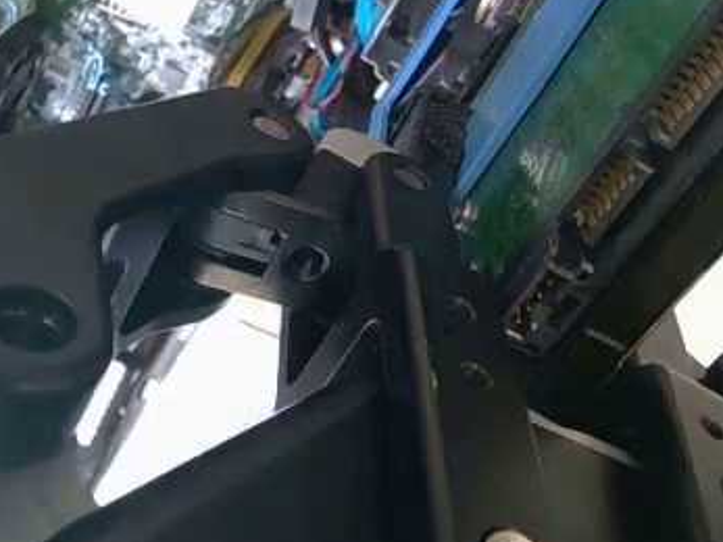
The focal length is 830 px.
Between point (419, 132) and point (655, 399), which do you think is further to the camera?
point (419, 132)

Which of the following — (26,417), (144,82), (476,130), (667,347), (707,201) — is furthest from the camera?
(144,82)

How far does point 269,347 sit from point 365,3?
0.126m

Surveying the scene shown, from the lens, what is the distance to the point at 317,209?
0.363ft

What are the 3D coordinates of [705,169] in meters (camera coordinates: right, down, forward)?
(0.040, -0.012, 0.092)

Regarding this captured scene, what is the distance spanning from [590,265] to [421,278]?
24mm

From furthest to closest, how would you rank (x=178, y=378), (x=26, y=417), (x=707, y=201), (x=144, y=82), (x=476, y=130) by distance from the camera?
(x=144, y=82)
(x=178, y=378)
(x=476, y=130)
(x=707, y=201)
(x=26, y=417)

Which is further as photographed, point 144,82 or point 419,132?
point 144,82

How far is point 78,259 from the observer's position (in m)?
0.077

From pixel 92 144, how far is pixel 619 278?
64 millimetres

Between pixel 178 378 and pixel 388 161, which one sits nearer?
pixel 388 161

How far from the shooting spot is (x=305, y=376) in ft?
0.349

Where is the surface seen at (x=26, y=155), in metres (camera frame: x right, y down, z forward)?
(-0.033, -0.012, 0.086)

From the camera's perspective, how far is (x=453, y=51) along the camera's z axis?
155mm

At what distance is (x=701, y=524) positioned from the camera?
0.079 metres

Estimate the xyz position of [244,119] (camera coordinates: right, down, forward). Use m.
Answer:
(-0.015, -0.020, 0.110)

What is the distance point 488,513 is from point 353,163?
2.48 inches

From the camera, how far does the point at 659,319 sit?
0.103m

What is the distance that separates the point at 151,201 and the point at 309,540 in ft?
0.134

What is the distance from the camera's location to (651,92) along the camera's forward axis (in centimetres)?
9.5

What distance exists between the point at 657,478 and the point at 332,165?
60mm

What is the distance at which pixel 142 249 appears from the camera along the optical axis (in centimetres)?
9.9

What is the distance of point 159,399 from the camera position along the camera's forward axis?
0.328 meters
